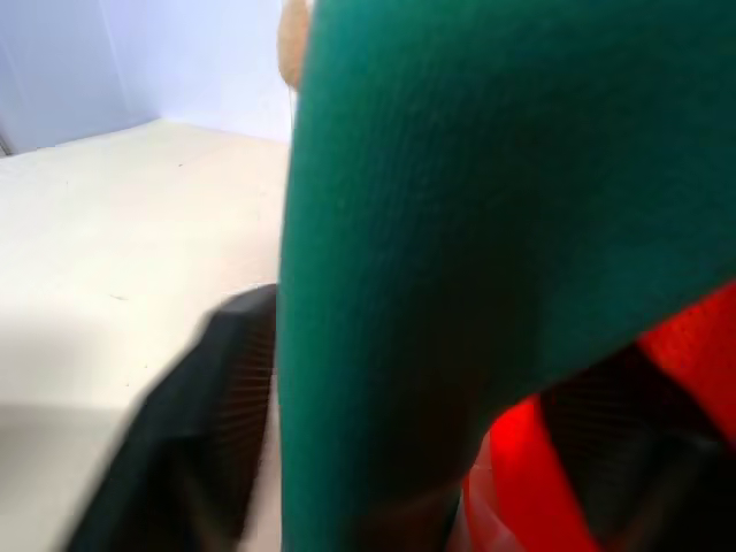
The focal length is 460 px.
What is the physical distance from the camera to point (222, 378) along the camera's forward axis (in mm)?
66

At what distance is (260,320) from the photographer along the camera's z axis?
0.248 feet

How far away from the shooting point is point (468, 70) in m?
0.047

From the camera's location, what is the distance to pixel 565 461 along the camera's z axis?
0.261ft

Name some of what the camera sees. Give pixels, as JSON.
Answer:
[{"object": "teal strap", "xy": [461, 231]}]

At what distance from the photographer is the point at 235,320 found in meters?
0.074

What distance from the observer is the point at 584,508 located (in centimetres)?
7.7

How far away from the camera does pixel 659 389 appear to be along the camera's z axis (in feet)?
0.222

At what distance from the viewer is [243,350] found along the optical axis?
0.069m
